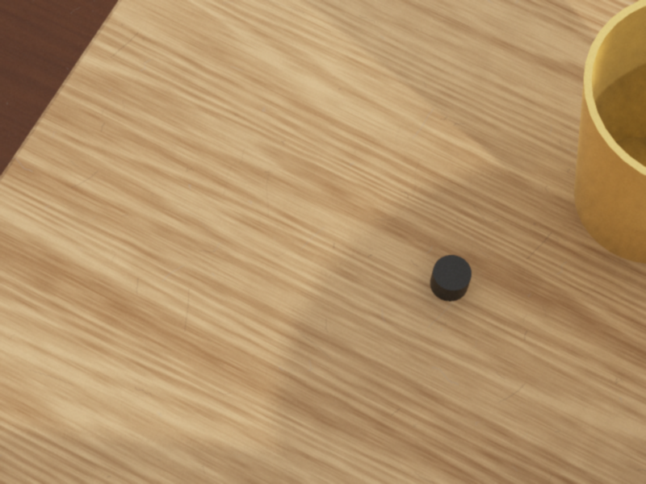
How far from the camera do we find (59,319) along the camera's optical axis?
77.8 centimetres

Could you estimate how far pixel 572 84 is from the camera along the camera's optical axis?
0.839 metres

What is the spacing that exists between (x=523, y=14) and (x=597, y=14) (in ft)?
0.108

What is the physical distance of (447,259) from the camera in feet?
2.582

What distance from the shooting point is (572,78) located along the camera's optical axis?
0.840 meters

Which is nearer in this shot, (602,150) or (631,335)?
(602,150)

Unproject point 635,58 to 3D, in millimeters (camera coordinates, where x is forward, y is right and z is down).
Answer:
(775, 125, -74)

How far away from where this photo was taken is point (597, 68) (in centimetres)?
75.1

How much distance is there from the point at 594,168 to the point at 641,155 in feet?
0.248

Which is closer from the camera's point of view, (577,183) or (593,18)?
(577,183)

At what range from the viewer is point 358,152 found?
819 mm

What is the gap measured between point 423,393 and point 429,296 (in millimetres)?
42

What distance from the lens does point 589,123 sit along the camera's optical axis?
731 millimetres

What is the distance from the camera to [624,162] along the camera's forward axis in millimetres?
719

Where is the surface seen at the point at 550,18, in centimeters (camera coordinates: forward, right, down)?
(85.2, 10.0, -9.9)

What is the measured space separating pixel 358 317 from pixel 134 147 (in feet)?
0.395
